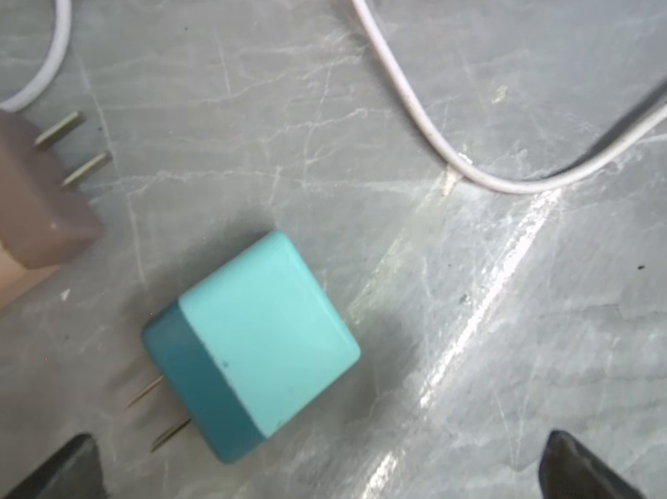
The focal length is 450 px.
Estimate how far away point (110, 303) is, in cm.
13.7
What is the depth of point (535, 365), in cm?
14.8
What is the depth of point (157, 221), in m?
0.140
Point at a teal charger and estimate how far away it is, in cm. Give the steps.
Location: (259, 337)
Edge pixels: (179, 399), (326, 295)
Apparent size = √((326 - 179)² + (399 - 295)²) = 180 px
Physical size ≈ 4.4 cm
Depth = focal length × physical size / apparent size = 450 × 4.4 / 180 = 11.0 cm
